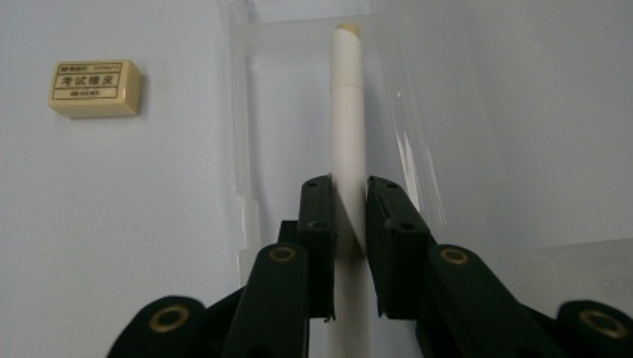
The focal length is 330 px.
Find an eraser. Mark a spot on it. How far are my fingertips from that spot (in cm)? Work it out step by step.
Where the fingertips would meet: pixel (341, 197), depth ≈ 11.2 cm
Eraser: pixel (96, 85), depth ≈ 14.0 cm
Ahead = object depth - fingertip depth = 14.0 - 11.2 = 2.8 cm
Right of the fingertips ≈ -10.4 cm
Down from the fingertips ≈ -4.7 cm
Straight-line distance = √(ahead² + right² + down²) = √(2.8² + (-10.4)² + (-4.7)²) = 11.8 cm
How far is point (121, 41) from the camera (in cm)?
16.1
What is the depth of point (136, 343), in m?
0.050
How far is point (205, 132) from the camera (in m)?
0.148
